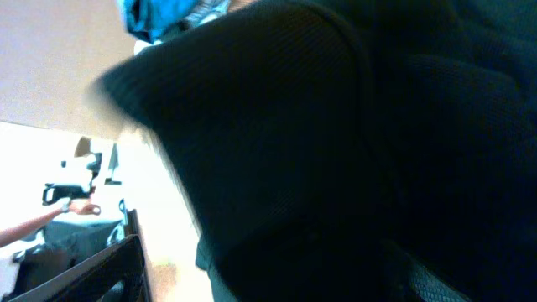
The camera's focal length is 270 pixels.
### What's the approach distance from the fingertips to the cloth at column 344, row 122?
Along the gripper's pointing direction, the cloth at column 344, row 122 lies ahead of the fingertips by 8 millimeters.

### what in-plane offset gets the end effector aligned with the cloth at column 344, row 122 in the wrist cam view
Relative to where the gripper currently aims, the cloth at column 344, row 122 lies 24 millimeters right and 44 millimeters up.

